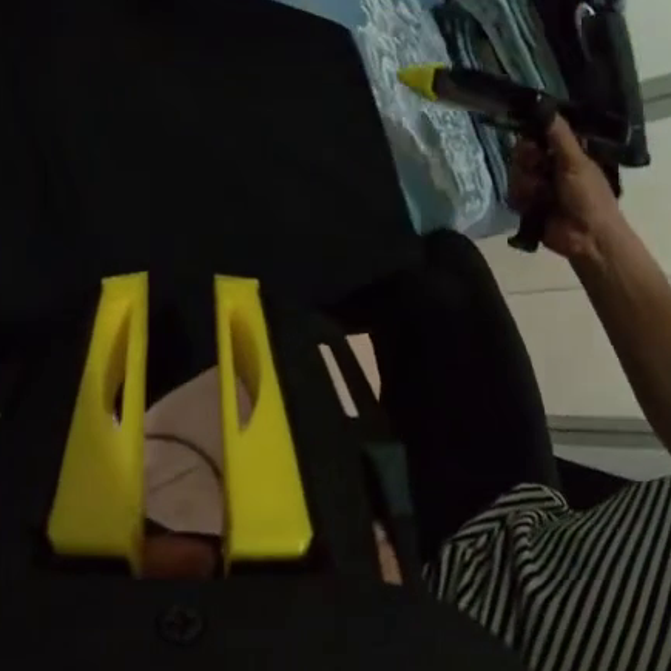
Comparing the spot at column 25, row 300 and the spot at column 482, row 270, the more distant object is the spot at column 482, row 270.
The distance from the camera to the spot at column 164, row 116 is 28.5 cm.
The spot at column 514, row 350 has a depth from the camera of 61.8 cm.
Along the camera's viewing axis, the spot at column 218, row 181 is 32.3 cm out.
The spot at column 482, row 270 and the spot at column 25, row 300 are 61.5 cm apart.
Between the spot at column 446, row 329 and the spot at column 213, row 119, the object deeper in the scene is the spot at column 446, row 329.
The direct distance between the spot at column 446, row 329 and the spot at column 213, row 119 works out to 41.9 cm.
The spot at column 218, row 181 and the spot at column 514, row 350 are 47.9 cm apart.
